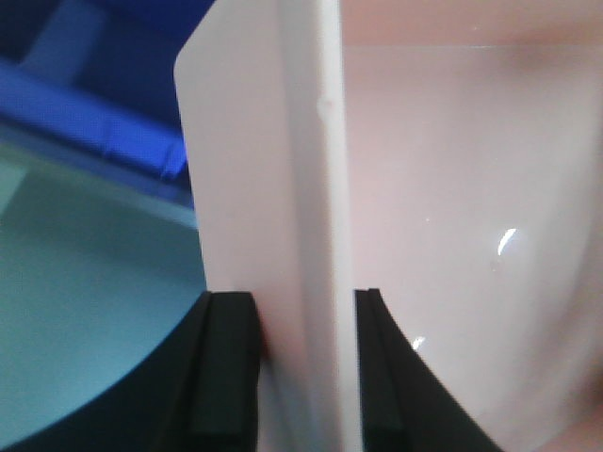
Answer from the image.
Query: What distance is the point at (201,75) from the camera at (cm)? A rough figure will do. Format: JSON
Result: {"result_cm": 14}
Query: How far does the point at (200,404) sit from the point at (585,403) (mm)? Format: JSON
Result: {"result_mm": 272}
